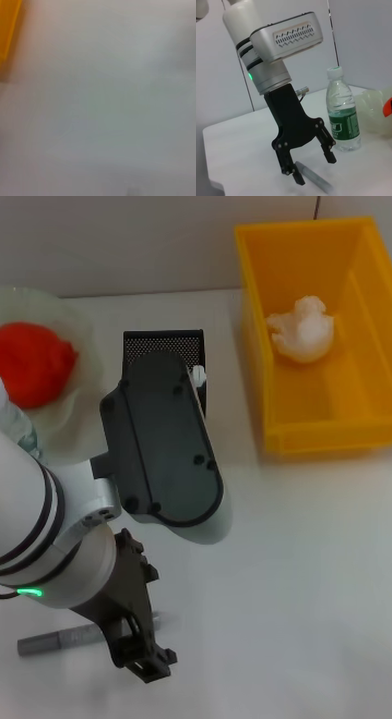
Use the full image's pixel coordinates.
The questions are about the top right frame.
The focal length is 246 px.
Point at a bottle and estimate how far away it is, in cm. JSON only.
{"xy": [343, 118], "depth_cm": 51.2}
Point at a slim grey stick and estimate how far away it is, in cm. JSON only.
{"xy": [315, 179], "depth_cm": 44.7}
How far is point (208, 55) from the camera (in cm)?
87.2
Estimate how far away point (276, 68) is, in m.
0.368
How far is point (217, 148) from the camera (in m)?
0.703
